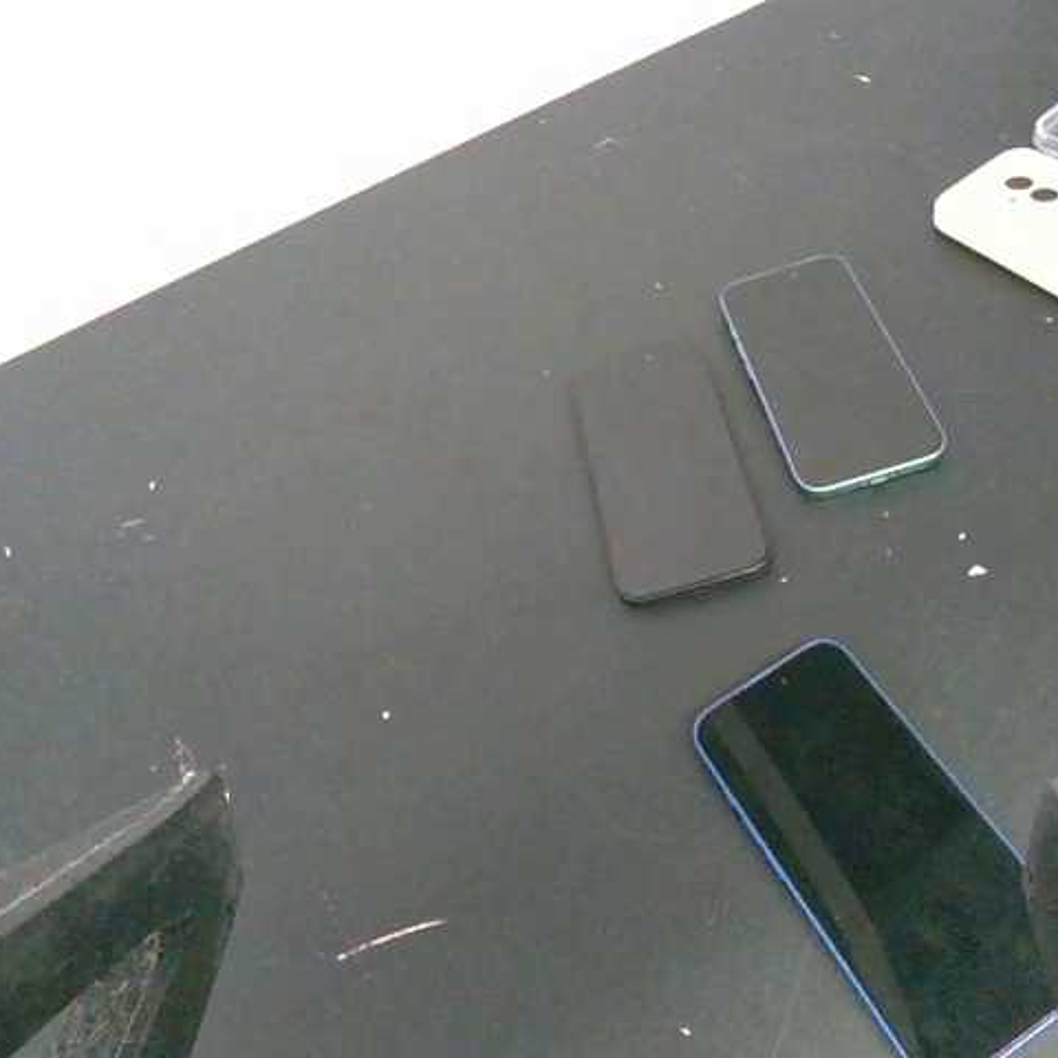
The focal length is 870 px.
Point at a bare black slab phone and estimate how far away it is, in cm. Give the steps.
Position in the image: (675, 505)
Opposite edges: (595, 491), (734, 456)
Span in pixels = sqrt((734 - 595)^2 + (491 - 456)^2) = 143 px
Actual span ≈ 6.8 cm
Distance = focal length * actual span / span in pixels = 870 * 6.8 / 143 = 41.4 cm
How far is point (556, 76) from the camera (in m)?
0.622
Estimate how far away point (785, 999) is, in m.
0.287
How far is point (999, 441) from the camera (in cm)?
39.4
